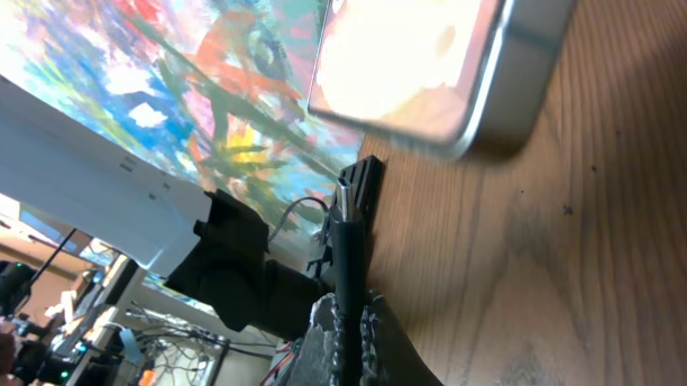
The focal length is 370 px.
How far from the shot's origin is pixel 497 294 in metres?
0.254

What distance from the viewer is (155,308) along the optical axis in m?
1.398

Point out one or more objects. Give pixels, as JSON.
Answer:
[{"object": "phone", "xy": [437, 67]}]

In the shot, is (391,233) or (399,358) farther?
(391,233)

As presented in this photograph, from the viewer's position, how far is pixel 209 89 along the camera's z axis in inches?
39.75

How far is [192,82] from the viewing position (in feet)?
3.286

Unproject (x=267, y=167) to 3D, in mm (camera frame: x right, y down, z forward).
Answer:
(-257, -86, 1240)

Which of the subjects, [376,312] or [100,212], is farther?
[100,212]

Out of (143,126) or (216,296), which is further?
(143,126)

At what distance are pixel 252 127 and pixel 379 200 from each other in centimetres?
76.3

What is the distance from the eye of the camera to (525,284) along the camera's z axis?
243 millimetres

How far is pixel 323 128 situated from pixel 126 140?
79.7 centimetres

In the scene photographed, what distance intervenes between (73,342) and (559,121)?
153.1 centimetres

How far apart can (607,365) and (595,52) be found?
9.81 inches

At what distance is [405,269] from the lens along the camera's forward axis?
0.336 metres

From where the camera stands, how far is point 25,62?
1110 millimetres

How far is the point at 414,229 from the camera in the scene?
0.357 meters

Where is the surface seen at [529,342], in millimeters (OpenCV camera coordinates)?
(114, 92, 222)
